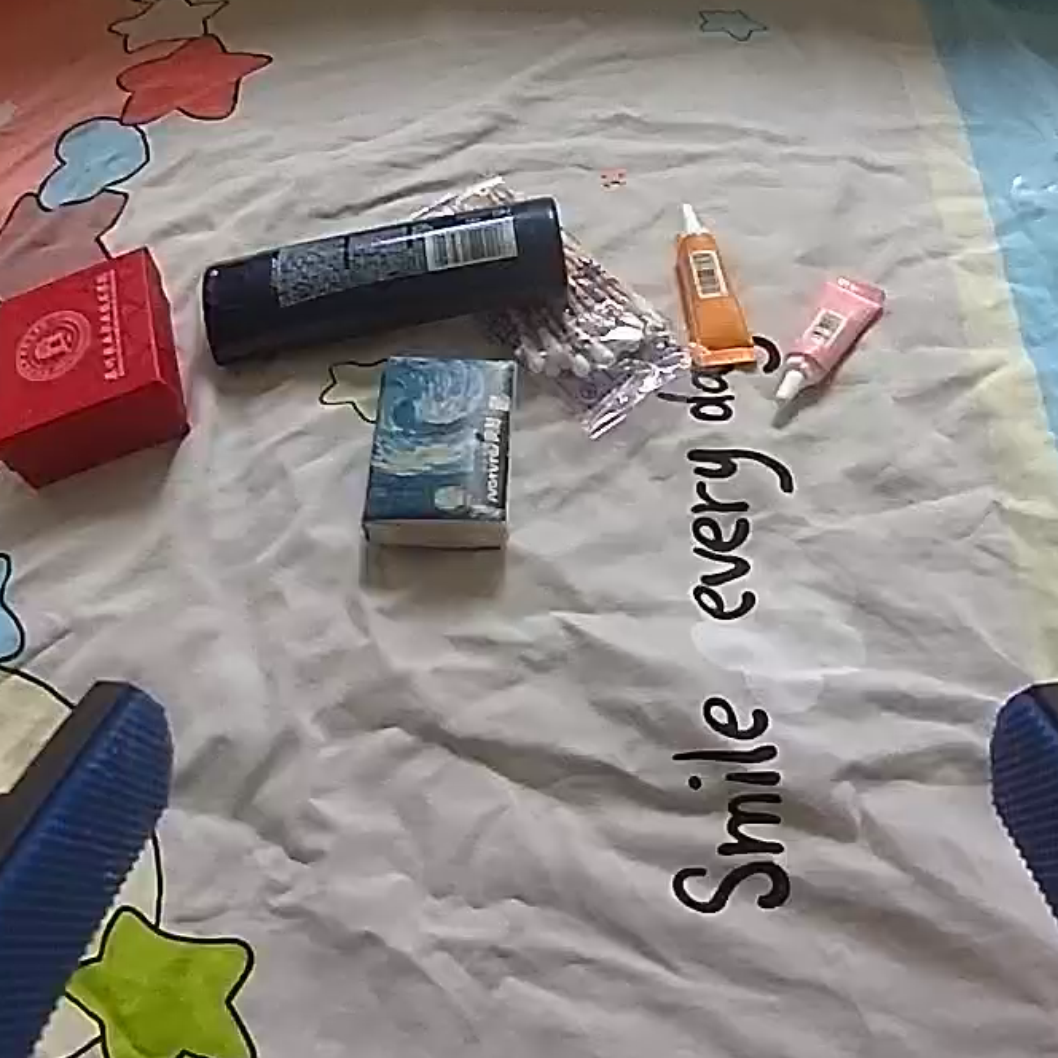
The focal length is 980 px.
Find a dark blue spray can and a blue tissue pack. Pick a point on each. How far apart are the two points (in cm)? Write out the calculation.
Dark blue spray can: pixel (386, 284), depth ≈ 33.8 cm
Blue tissue pack: pixel (442, 451), depth ≈ 30.8 cm
Difference in the image plane ≈ 6.3 cm
Depth difference = 33.8 − 30.8 = 3.0 cm
Straight-line distance = √(difference in the image plane² + depth difference²) = √(6.3² + 3.0²) = 7.0 cm
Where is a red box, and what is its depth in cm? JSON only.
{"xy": [86, 372], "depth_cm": 30.9}
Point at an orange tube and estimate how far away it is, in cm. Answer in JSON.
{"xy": [713, 300], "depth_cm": 36.4}
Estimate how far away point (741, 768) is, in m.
0.270
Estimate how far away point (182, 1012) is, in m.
0.228
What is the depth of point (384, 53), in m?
0.463
